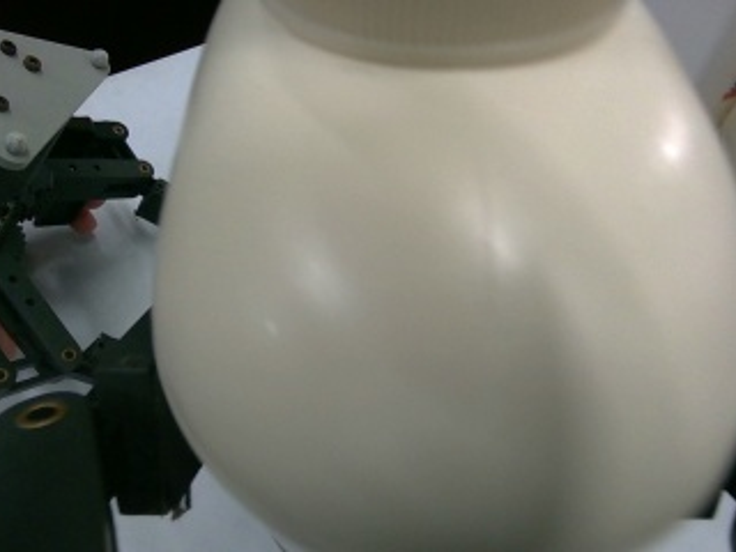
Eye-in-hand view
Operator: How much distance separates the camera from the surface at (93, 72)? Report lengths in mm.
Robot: 169 millimeters
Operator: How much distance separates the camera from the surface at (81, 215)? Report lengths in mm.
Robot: 235 millimeters
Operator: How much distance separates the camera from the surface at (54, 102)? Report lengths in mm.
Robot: 154 millimeters
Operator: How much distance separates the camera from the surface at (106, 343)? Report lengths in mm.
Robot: 187 millimeters
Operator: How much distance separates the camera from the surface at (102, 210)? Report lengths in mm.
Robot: 281 millimeters
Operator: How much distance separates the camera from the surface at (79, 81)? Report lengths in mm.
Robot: 164 millimeters
